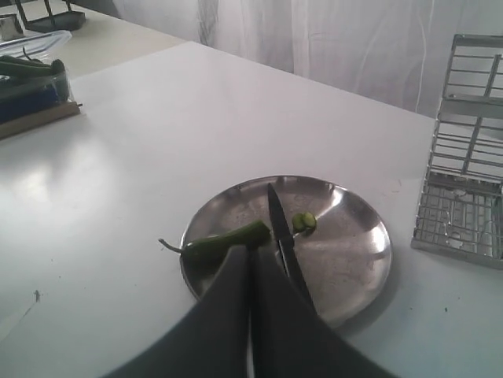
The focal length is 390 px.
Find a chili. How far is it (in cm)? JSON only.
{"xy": [225, 240], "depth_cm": 46.9}
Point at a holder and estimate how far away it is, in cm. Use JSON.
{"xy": [467, 180], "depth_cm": 55.3}
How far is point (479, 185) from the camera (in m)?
0.541
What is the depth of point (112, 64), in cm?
119.2
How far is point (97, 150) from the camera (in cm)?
75.2
